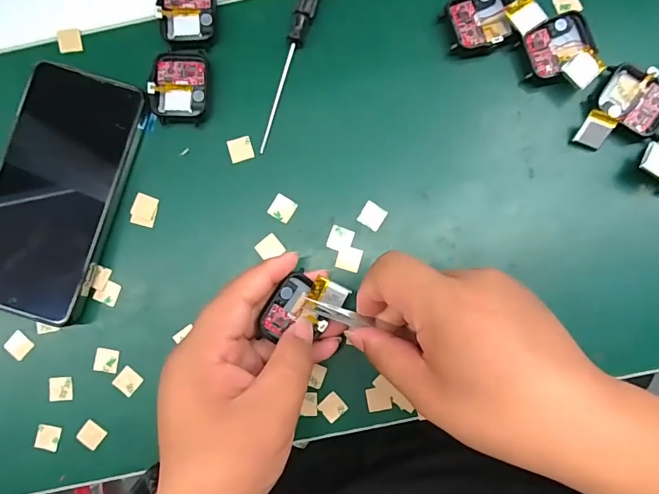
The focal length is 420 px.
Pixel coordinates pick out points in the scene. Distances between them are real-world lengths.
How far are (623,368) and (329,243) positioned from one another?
0.673 ft

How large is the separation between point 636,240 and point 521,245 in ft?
0.250

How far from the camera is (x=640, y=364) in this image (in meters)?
0.263

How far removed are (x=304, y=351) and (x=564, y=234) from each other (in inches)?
7.40

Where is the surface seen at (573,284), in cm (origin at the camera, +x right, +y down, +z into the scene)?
(16.1, 2.5, 27.5)

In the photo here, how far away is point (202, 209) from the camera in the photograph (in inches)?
11.39

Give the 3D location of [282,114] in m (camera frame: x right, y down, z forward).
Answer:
(-0.031, -0.087, 0.289)

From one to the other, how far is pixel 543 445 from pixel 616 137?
0.212m

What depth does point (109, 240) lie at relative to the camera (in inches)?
11.29

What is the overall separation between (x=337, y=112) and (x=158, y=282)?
16.5 centimetres

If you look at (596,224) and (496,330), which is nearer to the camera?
(496,330)

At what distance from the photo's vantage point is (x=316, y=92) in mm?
291

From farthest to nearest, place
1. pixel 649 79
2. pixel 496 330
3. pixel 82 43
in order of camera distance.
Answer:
pixel 82 43 > pixel 649 79 > pixel 496 330

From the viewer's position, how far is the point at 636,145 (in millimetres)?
279

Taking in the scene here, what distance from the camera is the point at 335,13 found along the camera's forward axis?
29.4 centimetres

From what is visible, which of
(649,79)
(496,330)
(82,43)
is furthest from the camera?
(82,43)

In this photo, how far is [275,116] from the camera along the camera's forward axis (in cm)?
28.9

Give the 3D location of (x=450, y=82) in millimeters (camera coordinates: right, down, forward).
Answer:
(80, -108, 287)

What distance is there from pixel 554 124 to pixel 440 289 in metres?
0.170

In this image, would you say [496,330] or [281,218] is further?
[281,218]

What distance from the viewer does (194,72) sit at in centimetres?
28.9

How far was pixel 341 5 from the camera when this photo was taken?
294 mm

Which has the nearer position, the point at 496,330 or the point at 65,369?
the point at 496,330
